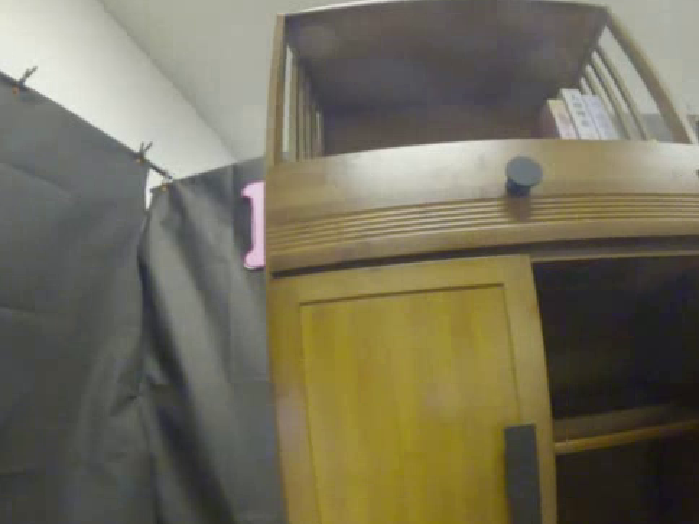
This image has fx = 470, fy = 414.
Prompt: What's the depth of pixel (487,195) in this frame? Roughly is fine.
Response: 19 centimeters.

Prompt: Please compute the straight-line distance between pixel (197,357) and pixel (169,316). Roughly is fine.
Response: 10 centimeters.

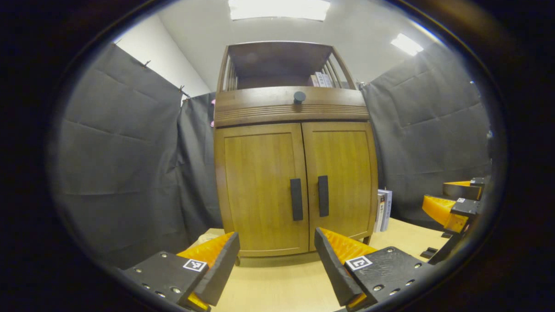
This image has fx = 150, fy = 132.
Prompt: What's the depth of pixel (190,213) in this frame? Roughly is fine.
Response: 72 centimeters.

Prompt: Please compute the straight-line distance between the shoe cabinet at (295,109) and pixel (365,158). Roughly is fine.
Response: 24 centimeters.

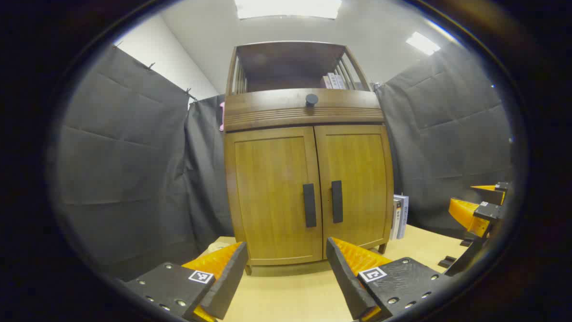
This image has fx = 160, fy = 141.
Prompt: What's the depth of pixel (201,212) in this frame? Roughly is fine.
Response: 75 centimeters.

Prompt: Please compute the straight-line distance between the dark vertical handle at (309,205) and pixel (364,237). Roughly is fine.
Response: 21 centimeters.

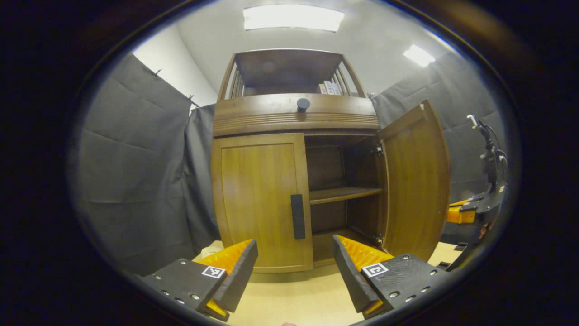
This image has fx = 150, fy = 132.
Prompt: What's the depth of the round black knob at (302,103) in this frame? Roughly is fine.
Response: 15 centimeters.

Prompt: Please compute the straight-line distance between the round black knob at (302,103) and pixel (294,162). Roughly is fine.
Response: 8 centimeters.

